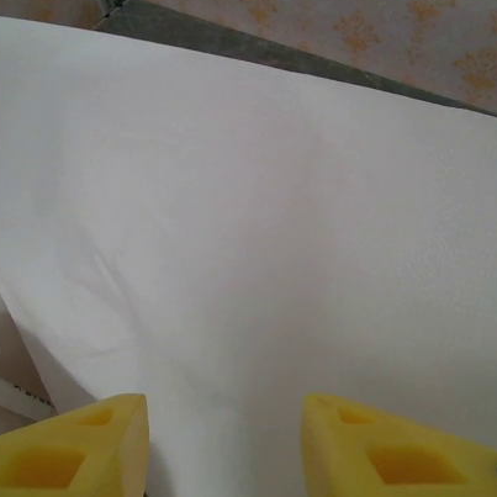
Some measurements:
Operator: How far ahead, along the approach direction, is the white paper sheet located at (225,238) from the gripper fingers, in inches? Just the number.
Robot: 2.7
